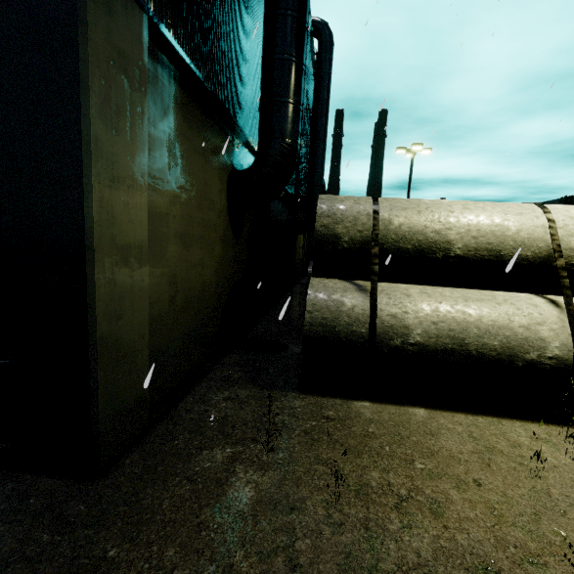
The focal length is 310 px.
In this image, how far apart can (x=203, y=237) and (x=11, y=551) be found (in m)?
4.80

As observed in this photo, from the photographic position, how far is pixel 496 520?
3078 mm

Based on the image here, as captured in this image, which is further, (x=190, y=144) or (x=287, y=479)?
(x=190, y=144)

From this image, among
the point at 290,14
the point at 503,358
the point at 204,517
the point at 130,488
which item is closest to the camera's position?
the point at 204,517

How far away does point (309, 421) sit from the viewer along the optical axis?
15.2 feet

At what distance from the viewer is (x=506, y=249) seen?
5.71 metres

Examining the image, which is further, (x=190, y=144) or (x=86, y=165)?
(x=190, y=144)

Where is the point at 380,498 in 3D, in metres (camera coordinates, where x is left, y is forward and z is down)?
(-1.00, 3.28, 2.25)

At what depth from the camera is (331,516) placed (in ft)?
9.88

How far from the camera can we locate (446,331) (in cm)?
514

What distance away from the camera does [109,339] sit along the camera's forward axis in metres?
3.35

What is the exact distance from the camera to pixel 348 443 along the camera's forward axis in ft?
13.7

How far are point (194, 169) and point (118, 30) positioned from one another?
2.37 m

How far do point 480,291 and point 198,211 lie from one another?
5.40 meters

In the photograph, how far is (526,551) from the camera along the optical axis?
109 inches

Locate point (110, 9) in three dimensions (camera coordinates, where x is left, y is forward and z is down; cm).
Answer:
(169, 304, -264)

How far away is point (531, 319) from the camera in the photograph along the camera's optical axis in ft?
16.7

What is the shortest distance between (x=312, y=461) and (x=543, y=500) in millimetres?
2548

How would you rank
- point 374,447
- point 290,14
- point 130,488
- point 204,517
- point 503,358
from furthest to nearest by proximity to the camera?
point 290,14 → point 503,358 → point 374,447 → point 130,488 → point 204,517

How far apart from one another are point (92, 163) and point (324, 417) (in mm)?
4373

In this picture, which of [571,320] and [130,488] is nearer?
[130,488]

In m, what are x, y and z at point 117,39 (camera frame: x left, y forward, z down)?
(1.69, 3.17, -2.46)

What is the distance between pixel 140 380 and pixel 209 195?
3785mm
